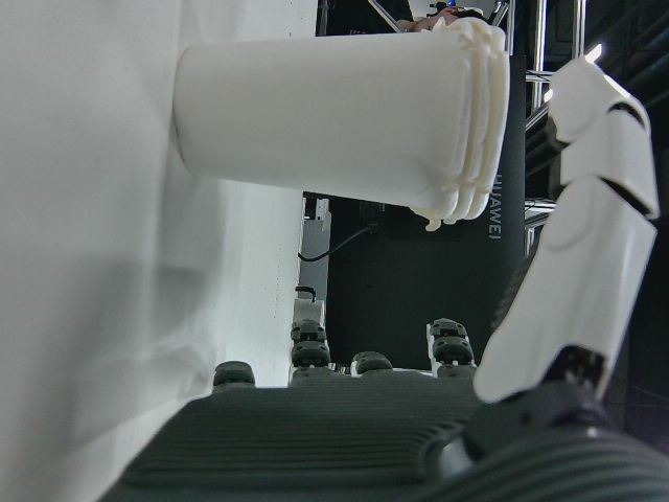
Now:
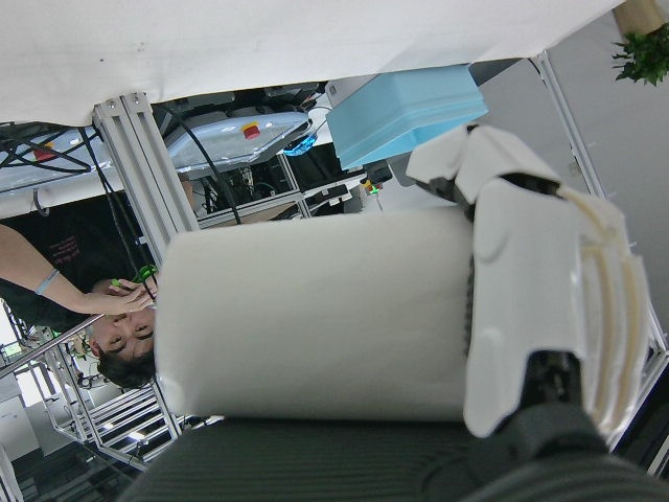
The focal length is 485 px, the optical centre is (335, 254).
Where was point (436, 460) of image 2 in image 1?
on the gripper
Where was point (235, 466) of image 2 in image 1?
on the gripper
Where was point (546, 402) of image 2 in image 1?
on the gripper
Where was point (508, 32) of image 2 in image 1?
out of view
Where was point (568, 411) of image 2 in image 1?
on the gripper
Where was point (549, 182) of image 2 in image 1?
on the gripper
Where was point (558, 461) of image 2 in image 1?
on the gripper
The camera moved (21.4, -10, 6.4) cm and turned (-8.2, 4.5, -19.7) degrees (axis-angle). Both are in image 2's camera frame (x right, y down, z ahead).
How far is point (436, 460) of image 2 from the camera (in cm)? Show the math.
Same point in image 1: it moves with the camera, so can't triangulate
Depth ≈ 10.3 cm
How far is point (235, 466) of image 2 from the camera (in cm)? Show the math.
Same point in image 1: it moves with the camera, so can't triangulate
Depth ≈ 10.6 cm
